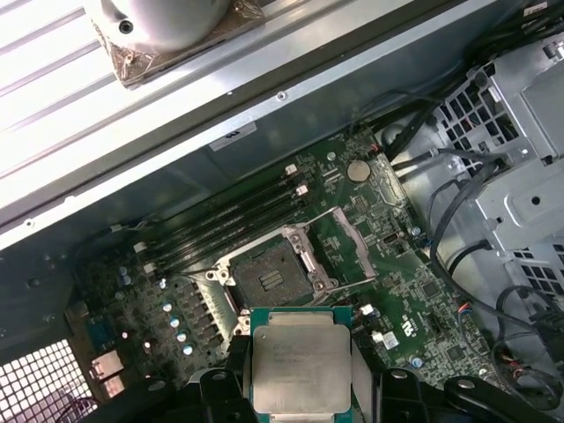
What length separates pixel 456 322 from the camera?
305mm

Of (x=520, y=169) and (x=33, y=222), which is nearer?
(x=33, y=222)

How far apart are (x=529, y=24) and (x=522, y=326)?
22.7 cm

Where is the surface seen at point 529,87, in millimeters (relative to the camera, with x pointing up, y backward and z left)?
(88, -237, -171)

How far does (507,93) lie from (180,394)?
0.268m

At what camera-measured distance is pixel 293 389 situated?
151 mm

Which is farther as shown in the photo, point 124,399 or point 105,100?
point 105,100

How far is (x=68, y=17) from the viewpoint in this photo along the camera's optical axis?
0.350 m

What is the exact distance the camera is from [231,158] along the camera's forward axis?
24.7cm

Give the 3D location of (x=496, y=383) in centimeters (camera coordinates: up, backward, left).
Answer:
(-14.6, -30.0, -18.8)

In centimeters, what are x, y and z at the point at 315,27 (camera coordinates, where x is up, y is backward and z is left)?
(18.4, -34.0, -3.5)

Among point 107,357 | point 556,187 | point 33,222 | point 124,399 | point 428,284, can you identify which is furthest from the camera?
point 428,284

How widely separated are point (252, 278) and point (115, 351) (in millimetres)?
126

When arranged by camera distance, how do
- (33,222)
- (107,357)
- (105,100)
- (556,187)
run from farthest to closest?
1. (105,100)
2. (107,357)
3. (556,187)
4. (33,222)

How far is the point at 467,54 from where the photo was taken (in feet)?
0.867

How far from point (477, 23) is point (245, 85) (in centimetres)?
14.9

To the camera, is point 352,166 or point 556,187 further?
point 352,166

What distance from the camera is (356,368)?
0.463ft

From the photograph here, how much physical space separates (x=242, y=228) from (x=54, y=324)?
162 millimetres

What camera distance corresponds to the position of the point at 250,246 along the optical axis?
0.313 meters

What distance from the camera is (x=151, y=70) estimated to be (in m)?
0.338

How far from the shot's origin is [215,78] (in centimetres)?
34.2

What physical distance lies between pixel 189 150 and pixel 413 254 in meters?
0.225
